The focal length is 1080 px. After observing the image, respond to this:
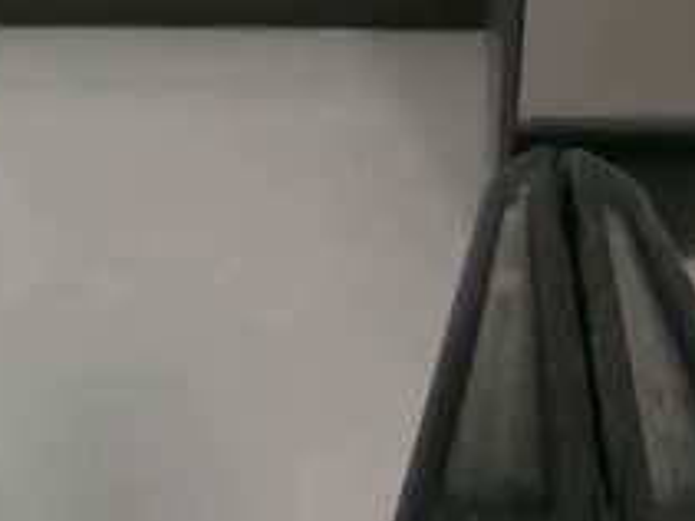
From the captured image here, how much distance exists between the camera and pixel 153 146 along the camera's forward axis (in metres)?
0.747

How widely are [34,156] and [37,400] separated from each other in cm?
19.4

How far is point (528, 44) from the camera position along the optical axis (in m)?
0.521

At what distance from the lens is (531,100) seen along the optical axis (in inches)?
21.64

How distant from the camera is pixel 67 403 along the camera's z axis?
622mm

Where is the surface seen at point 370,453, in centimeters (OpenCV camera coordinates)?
(1.5, 10.5, 59.1)

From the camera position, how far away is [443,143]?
2.424ft

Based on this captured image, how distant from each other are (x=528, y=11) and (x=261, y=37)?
348 mm

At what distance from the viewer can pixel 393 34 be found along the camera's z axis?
0.812 metres

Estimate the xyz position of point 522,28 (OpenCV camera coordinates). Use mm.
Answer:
(86, -113, 515)

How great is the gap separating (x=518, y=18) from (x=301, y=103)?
28.1 centimetres

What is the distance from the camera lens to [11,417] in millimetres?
619

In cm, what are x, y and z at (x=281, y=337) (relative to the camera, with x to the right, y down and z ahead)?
(-3.6, 4.6, 64.4)

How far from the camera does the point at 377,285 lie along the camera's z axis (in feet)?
2.184

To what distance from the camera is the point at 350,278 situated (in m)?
0.668

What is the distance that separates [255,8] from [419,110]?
0.152m
